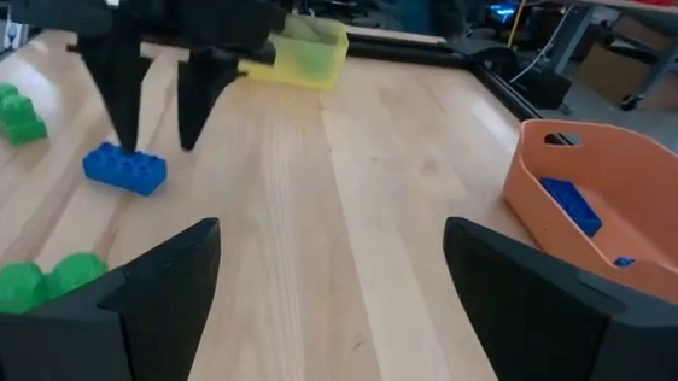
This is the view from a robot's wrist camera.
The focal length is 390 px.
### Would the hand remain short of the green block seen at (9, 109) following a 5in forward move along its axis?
Yes

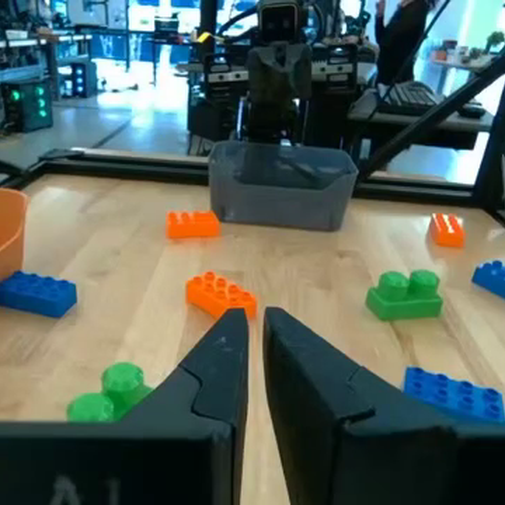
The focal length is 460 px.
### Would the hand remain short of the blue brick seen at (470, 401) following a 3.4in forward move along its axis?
Yes

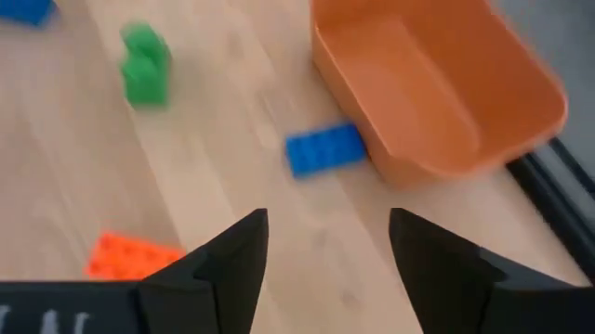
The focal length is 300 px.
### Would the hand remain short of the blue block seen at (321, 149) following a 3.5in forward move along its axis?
Yes

